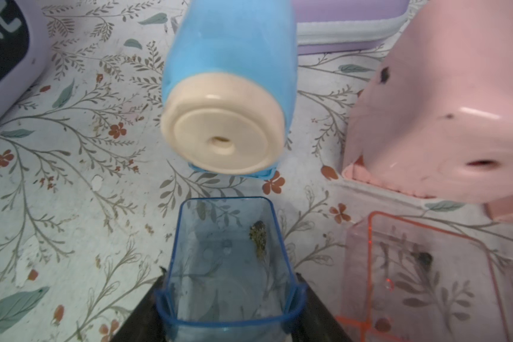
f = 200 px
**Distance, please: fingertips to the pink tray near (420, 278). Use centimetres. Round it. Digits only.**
11

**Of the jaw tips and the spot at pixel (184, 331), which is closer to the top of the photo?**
The jaw tips.

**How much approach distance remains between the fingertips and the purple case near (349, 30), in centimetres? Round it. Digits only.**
13

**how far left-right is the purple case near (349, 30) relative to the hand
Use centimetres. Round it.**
9 right

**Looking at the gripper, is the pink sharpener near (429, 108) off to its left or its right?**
right

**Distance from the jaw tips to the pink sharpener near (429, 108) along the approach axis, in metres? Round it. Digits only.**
0.01

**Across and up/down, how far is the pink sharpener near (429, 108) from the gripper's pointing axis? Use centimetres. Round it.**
7 right, 8 up

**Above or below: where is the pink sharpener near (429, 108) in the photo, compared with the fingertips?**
Above.

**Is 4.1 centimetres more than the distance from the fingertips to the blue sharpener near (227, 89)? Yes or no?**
No.

